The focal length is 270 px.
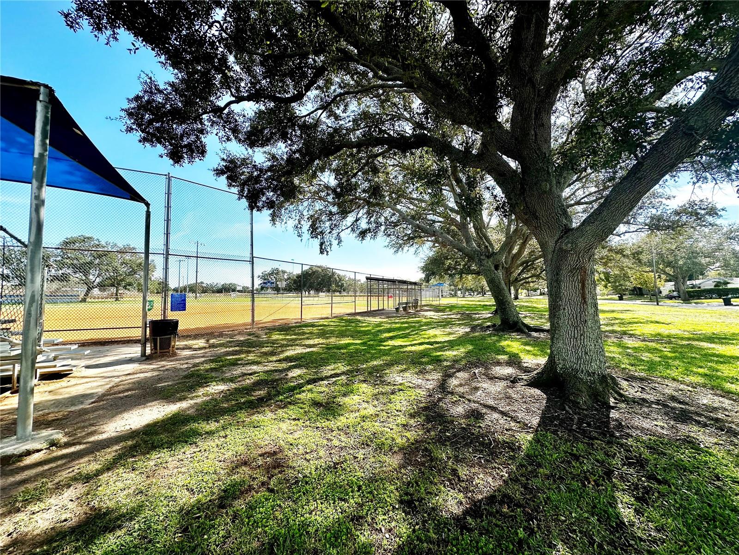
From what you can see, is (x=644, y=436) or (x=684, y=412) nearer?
(x=644, y=436)

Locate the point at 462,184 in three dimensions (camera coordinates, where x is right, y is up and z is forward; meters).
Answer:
(2.92, 2.94, 8.54)

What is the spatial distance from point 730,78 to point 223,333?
11.6 meters

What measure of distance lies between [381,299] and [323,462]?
23.0 meters

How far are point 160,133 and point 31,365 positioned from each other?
4641mm

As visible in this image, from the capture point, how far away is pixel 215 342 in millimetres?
7891

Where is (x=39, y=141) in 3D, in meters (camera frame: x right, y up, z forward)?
(-3.22, 1.33, 2.64)

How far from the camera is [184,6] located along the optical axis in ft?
12.0

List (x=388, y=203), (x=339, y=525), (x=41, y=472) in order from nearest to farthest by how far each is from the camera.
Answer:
(x=339, y=525)
(x=41, y=472)
(x=388, y=203)

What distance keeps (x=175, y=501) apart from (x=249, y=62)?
576cm

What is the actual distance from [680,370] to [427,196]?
813cm

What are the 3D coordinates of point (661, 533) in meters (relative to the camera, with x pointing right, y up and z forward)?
(1.74, -1.52, 1.61)

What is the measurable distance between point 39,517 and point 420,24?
638 cm

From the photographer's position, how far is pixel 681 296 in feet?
107

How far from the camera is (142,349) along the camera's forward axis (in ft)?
19.1

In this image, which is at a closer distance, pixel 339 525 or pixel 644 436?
pixel 339 525

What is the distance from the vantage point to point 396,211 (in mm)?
10695

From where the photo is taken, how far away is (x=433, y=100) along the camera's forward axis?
4.30 metres

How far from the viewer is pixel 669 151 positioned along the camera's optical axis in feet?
9.36

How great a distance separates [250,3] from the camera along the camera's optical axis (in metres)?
3.77

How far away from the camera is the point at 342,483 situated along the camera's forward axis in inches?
80.3

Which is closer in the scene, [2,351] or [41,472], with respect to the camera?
[41,472]

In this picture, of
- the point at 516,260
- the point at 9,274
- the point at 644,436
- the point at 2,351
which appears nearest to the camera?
the point at 644,436
